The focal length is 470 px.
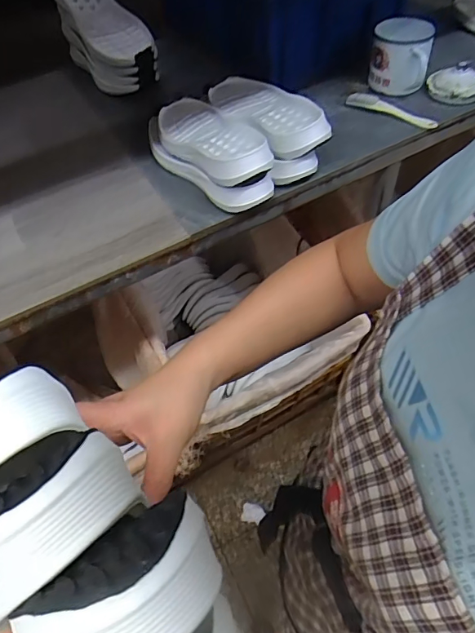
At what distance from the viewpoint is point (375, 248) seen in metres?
0.373

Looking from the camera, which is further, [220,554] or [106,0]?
[220,554]

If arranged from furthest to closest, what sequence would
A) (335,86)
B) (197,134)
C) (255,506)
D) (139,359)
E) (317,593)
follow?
1. (255,506)
2. (139,359)
3. (335,86)
4. (197,134)
5. (317,593)

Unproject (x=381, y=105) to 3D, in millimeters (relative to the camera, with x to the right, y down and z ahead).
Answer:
(256, -375, 843)

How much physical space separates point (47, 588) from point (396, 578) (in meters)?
0.175

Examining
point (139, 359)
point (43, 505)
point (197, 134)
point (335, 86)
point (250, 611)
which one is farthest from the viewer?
point (250, 611)

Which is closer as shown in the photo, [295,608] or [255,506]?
[295,608]

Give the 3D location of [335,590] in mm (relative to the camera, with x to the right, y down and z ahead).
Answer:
(83, 232, 402)

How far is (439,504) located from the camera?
0.257 m

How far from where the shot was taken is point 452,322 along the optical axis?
0.886 ft

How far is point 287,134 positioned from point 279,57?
0.916 ft

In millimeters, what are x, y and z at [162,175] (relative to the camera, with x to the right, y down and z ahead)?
(-123, -229, 770)

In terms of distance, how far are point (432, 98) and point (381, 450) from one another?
0.767 metres

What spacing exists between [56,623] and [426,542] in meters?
0.176

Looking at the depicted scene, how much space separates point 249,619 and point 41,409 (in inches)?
49.34

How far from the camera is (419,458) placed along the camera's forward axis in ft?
0.890

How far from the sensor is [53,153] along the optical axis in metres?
0.877

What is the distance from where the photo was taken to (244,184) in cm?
65.3

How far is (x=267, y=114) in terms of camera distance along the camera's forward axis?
29.76 inches

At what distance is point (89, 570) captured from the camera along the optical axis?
7.01 inches

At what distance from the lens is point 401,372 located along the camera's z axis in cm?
27.8

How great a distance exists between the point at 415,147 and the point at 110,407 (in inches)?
27.59

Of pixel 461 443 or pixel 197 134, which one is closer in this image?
pixel 461 443
